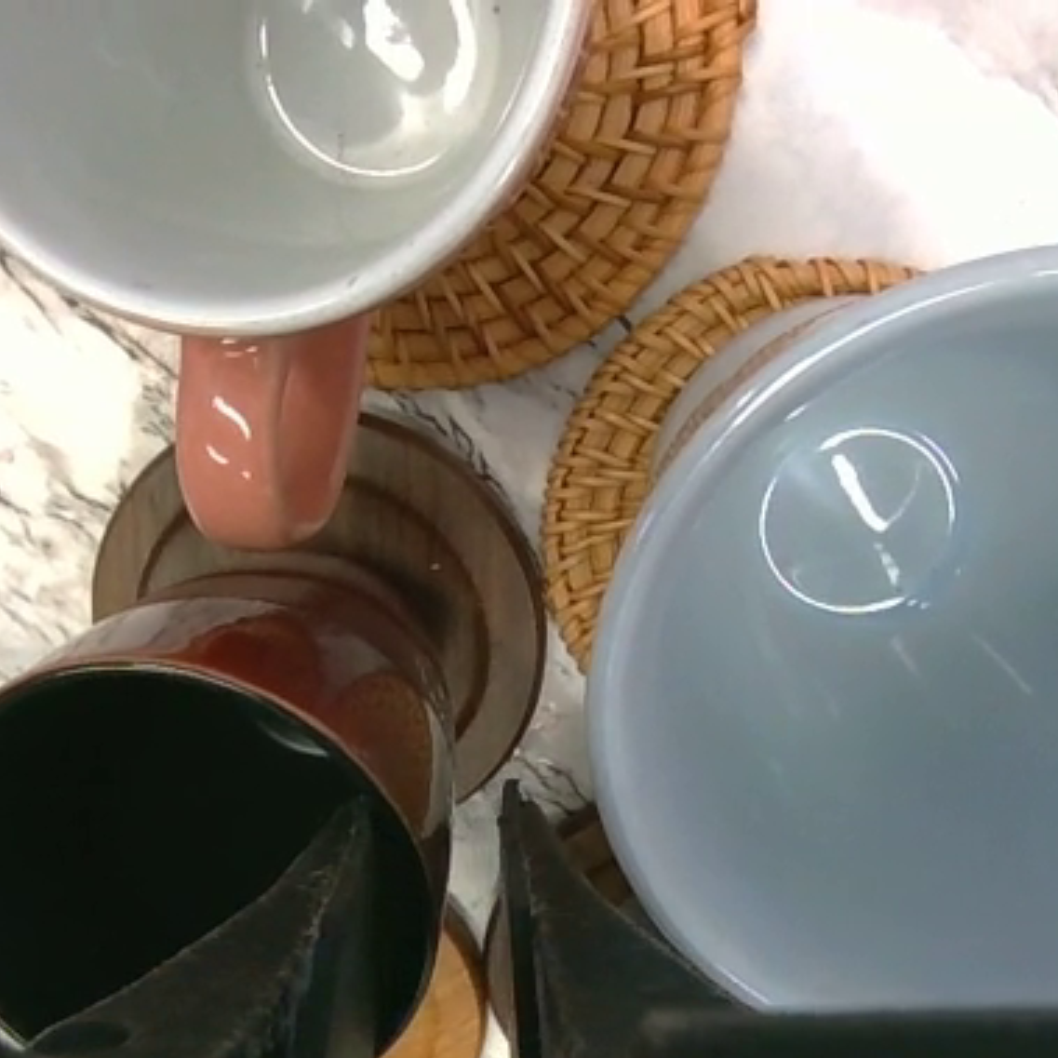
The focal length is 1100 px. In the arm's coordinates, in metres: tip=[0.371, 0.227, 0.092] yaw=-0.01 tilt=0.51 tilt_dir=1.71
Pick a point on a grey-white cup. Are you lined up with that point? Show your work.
Grey-white cup: pixel (978, 704)
Going straight down, the gripper lands at: (442, 820)
Gap right in the picture ≈ 0.076 m
Gap up in the picture ≈ 0.011 m
Picture right, in the arm's axes = (cos(yaw), sin(yaw)) = (cos(-0.01), sin(-0.01)) = (1.000, -0.010)
Picture up, in the arm's axes = (-sin(yaw), cos(yaw)) = (0.010, 1.000)
Move = gap right × picture right + gap up × picture up = 0.076 × (1.000, -0.010) + 0.011 × (0.010, 1.000) = (0.076, 0.010) m
Goal = tip + move = (0.371, 0.227) + (0.076, 0.010) = (0.447, 0.237) m
Length of the move = √(0.076² + 0.010²) = 0.077 m
Lined up (within 0.02 m)? 0.077 ≥ 0.02, so no
